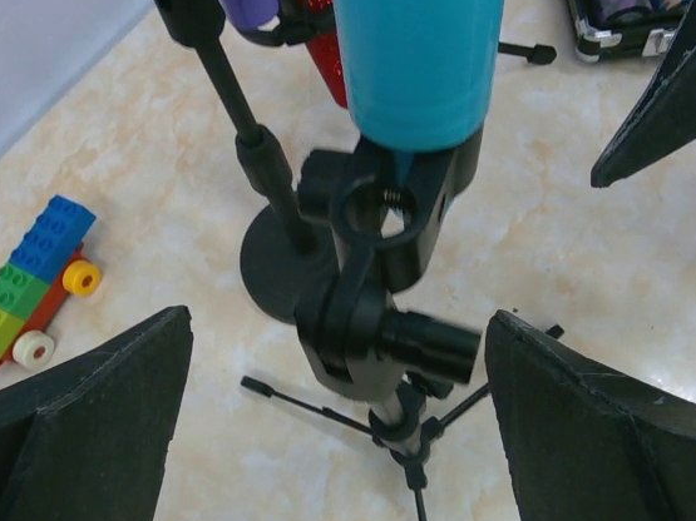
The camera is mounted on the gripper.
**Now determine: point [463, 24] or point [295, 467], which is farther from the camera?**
point [295, 467]

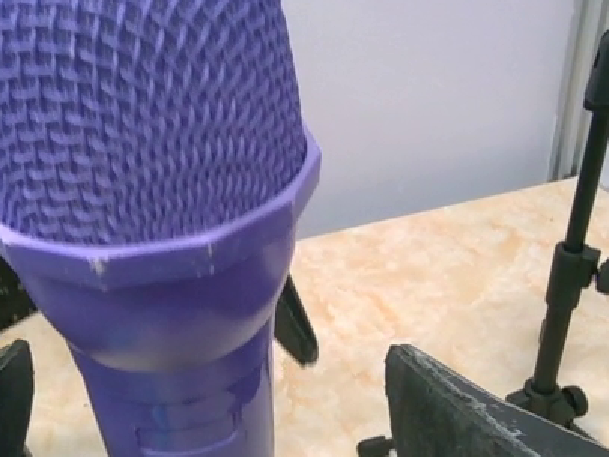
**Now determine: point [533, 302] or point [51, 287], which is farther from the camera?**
point [533, 302]

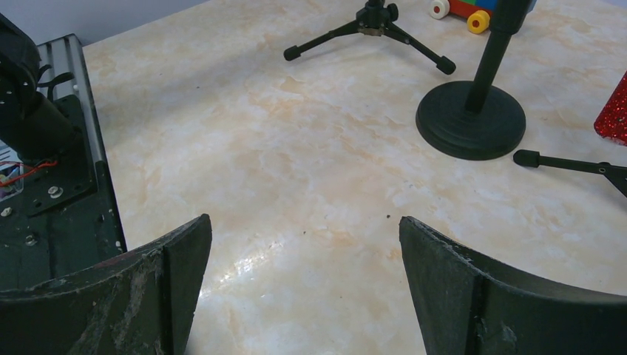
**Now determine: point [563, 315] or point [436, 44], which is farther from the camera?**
point [436, 44]

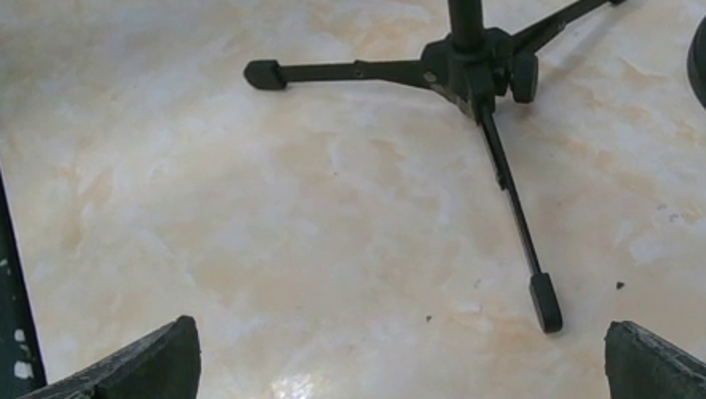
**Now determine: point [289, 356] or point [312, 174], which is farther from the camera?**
point [312, 174]

